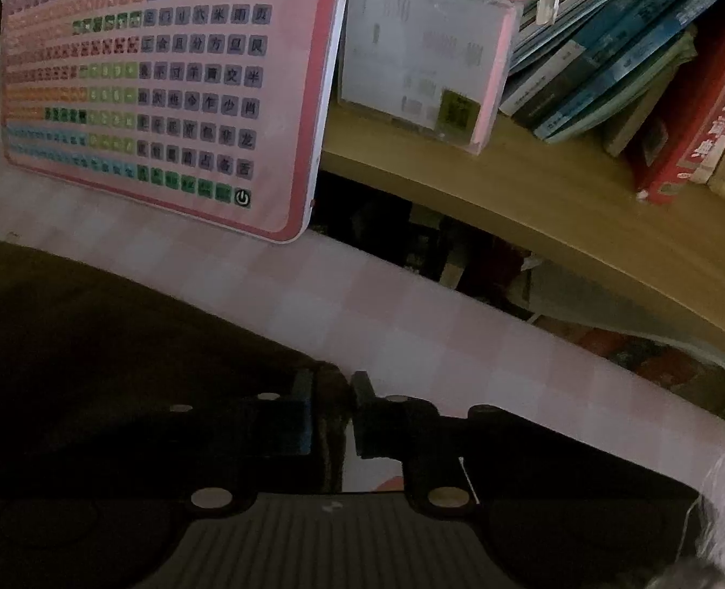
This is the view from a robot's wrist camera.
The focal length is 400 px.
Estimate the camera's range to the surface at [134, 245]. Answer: The depth is 20.5 cm.
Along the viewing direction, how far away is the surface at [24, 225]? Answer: Around 21.1 cm.
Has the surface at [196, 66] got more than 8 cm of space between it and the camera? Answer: Yes
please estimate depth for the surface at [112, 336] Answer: 14.8 cm.
